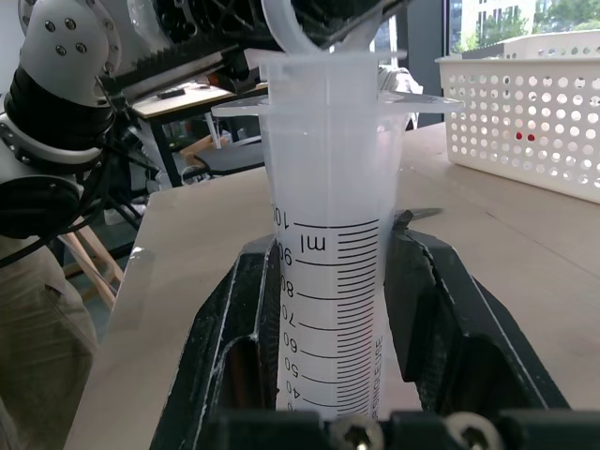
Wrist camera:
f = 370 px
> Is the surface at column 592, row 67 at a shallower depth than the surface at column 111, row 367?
no
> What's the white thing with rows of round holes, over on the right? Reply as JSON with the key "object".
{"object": "plastic basket"}
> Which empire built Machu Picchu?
The Inca Empire
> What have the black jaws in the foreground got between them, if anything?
They have a large translucent plastic syringe between them.
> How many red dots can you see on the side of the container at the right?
There are two red dots on it.
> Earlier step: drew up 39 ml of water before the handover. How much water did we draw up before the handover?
We drew up 39 ml of water.
